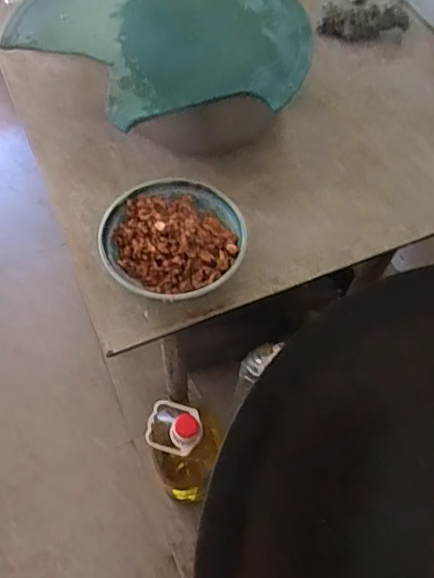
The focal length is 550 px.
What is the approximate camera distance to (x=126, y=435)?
126.9 cm

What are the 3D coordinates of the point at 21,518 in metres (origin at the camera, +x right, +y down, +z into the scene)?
(-0.421, 0.494, 1.165)

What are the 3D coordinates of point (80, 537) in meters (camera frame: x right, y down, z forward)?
(-0.297, 0.539, 1.175)

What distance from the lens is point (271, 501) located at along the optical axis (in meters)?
0.507

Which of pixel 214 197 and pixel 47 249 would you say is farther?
pixel 47 249

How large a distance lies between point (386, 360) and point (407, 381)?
0.036 m

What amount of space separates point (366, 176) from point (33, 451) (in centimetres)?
100.0

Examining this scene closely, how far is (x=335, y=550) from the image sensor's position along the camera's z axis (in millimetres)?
527

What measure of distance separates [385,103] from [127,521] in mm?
982

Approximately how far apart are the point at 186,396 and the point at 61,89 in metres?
0.728

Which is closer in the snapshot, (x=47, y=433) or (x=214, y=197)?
(x=214, y=197)

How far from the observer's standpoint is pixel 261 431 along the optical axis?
1.678 ft

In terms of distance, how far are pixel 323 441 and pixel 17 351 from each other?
3.519 ft

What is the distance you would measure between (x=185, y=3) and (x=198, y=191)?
228 mm

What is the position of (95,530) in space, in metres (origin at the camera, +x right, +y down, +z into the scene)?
(-0.265, 0.527, 1.184)

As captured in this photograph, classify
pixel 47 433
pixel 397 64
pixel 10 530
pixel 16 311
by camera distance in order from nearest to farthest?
pixel 397 64 < pixel 10 530 < pixel 47 433 < pixel 16 311

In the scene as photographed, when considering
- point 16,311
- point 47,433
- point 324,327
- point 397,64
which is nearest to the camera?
point 324,327

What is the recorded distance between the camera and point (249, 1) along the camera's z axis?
2.026 ft

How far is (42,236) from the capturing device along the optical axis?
1562mm

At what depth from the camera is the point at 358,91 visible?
737 mm

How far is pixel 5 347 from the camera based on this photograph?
4.685 ft

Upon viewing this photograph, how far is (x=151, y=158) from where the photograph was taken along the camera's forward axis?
667mm

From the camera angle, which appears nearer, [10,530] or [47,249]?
[10,530]
